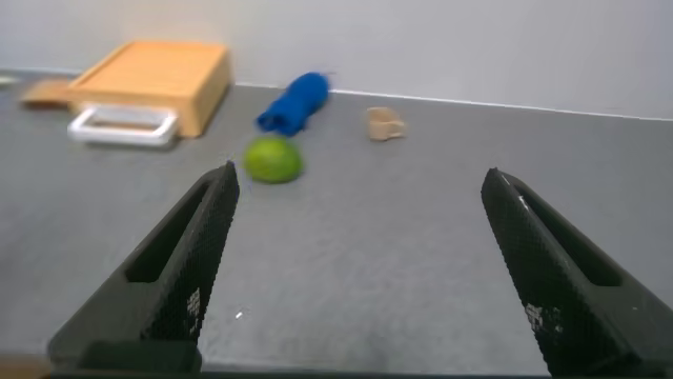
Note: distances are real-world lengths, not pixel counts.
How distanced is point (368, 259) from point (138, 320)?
364mm

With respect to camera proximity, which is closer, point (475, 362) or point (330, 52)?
point (475, 362)

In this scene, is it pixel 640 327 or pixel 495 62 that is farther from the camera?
pixel 495 62

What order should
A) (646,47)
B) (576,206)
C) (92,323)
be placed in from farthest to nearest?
(646,47) → (576,206) → (92,323)

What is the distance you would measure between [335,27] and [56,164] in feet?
1.70

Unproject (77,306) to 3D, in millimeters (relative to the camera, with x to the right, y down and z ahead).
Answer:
(-266, 118, 351)

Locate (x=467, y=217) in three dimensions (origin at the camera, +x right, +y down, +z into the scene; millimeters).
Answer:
(188, 34, 479)

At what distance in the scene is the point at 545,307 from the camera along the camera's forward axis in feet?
0.28

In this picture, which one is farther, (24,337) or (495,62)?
(495,62)

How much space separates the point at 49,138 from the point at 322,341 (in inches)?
21.73

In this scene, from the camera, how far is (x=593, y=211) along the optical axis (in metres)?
0.50

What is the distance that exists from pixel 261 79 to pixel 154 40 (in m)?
0.22

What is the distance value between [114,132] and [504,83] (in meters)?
0.71

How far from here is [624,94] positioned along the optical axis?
0.70 m

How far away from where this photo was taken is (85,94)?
0.52 m

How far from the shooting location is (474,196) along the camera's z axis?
1.679 ft

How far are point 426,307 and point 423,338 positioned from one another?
0.118 feet

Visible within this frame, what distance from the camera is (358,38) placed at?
0.65 metres

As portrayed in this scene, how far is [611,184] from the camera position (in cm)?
55.2

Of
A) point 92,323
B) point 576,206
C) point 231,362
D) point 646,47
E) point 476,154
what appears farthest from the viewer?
point 646,47

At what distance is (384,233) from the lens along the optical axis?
448 mm

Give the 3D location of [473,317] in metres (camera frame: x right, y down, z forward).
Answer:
(0.152, 0.135, 0.369)

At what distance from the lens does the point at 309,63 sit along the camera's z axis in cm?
69.0
